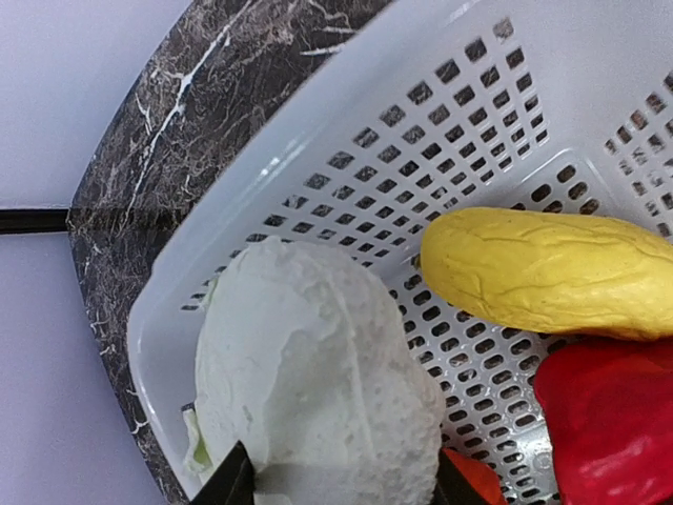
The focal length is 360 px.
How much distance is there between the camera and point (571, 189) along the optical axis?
13.9cm

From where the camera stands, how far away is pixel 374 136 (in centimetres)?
10.2

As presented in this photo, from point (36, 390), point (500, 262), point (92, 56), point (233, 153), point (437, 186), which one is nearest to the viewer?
point (500, 262)

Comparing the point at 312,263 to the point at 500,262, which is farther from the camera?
the point at 500,262

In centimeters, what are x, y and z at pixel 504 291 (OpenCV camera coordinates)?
(6.3, 1.3, 11.7)

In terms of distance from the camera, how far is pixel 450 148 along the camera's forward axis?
0.390 feet

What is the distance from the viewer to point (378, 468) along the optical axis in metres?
0.059

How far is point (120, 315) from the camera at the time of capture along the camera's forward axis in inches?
14.67

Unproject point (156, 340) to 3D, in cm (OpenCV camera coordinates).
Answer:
(-8.1, 4.1, 15.4)

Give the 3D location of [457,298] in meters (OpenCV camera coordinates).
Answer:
(0.052, 0.018, 0.136)

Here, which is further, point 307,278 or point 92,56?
point 92,56

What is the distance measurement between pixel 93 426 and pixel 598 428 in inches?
20.99

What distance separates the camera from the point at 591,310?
103 millimetres

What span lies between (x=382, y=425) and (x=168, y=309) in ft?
0.375

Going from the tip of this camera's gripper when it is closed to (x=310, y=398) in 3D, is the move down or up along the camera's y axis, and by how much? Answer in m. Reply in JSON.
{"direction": "up", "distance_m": 0.026}

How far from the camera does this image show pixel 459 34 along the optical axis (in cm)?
7.6

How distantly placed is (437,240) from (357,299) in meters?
0.075

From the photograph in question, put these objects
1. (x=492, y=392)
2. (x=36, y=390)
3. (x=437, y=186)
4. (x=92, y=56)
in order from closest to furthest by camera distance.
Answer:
1. (x=437, y=186)
2. (x=492, y=392)
3. (x=92, y=56)
4. (x=36, y=390)

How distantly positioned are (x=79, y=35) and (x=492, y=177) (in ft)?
1.342

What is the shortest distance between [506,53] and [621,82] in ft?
0.152

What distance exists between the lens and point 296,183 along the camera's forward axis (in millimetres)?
108

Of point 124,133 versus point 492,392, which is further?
point 124,133

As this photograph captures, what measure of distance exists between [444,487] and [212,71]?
31.0 cm

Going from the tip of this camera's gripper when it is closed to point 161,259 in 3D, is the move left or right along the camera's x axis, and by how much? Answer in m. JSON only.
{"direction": "left", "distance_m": 0.067}

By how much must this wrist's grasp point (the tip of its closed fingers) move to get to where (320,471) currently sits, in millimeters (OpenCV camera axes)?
(-4, -12, -31)

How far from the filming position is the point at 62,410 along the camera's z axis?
0.368m

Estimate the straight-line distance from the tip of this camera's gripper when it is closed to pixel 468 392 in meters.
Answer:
0.107
